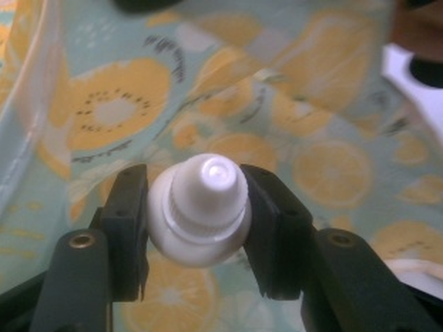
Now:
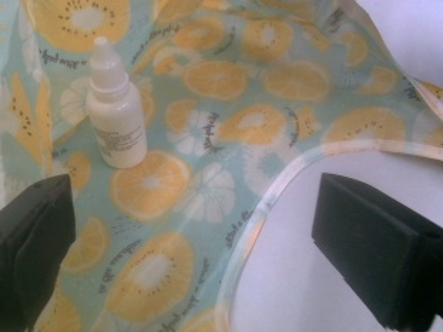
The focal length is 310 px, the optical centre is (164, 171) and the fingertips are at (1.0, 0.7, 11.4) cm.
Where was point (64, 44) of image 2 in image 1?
[82, 144]
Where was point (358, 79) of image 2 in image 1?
[404, 177]
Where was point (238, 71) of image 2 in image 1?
[267, 151]
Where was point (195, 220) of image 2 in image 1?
out of view
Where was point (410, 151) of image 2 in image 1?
out of view
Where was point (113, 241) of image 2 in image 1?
out of view
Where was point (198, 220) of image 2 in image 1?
out of view
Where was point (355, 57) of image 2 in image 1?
[406, 156]
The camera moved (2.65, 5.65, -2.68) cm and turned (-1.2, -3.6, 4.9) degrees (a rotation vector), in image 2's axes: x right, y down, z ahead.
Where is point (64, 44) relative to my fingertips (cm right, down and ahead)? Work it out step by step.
In image 1: (82, 144)
Lens distortion: small
With the camera's turn undone = (82, 144) rotated by (1.2, 3.6, -4.9) degrees = (100, 144)
Disparity in y = 144 - 44 = 100 px
Pixels from centre = 144 - 171 = -27 px
Depth = (focal length * move down - pixels from centre * move ahead) / disparity = (310 * 5.65 - (-27) * (-2.68)) / 100 = (1751.5 - 72.36) / 100 = 1679.14 / 100 = 16.8 cm
Right of the camera = (x - centre x) * depth / focal length = (64 - 164) * 16.8 / 310 = -5.4 cm
Down from the camera = (y - centre y) * depth / focal length = (44 - 171) * 16.8 / 310 = -6.9 cm
From the fingertips = (right, down, depth) - fingertips = (-5.4, -6.9, 16.8) - (1.0, 0.7, 11.4) = (-6.4, -7.6, 5.4) cm
If I closed now, would that point be between the fingertips? no
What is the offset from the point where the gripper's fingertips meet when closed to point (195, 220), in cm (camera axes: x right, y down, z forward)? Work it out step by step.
In image 1: out of view, so can't triangulate
Estimated depth ≈ 16.5 cm
Right of the camera = (x - centre x) * depth / focal length = (195 - 164) * 16.5 / 310 = 1.6 cm
Down from the camera = (y - centre y) * depth / focal length = (220 - 171) * 16.5 / 310 = 2.6 cm
From the fingertips = (right, down, depth) - fingertips = (1.6, 2.6, 16.5) - (1.0, 0.7, 11.4) = (0.6, 1.9, 5.1) cm
If I closed now, would that point be between the fingertips? no
